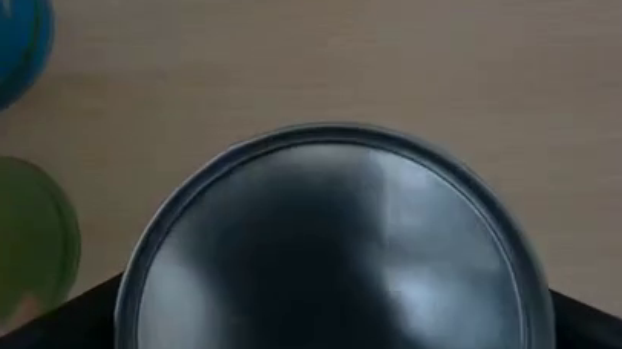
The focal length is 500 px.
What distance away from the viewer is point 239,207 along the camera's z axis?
0.083 m

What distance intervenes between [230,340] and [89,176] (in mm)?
124

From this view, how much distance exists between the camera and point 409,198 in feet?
0.273

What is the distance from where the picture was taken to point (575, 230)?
17.9 centimetres

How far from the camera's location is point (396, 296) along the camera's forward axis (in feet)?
0.261

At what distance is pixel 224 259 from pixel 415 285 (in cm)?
3.1

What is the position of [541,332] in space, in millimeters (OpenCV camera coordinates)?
(35, 24, 75)

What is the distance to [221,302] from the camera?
0.259 ft

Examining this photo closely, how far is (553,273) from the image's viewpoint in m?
0.176

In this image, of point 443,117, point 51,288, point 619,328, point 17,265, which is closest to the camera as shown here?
point 619,328

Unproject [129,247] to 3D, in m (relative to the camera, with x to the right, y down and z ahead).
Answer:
(-0.066, 0.026, 0.174)

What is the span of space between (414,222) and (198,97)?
0.397 feet

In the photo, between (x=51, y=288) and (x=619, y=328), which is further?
(x=51, y=288)

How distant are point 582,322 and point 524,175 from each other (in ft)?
0.363

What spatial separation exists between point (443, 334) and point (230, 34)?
0.142m

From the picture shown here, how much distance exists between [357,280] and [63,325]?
0.149ft

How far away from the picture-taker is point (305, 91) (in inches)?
7.20

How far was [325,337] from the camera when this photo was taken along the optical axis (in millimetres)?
78

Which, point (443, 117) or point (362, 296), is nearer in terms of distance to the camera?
point (362, 296)

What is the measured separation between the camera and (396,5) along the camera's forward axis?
0.187 metres

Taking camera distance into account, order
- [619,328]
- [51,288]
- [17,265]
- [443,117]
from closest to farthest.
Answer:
1. [619,328]
2. [17,265]
3. [51,288]
4. [443,117]

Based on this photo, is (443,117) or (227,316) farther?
(443,117)

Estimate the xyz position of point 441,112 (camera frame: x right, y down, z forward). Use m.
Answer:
(0.047, -0.022, 0.183)
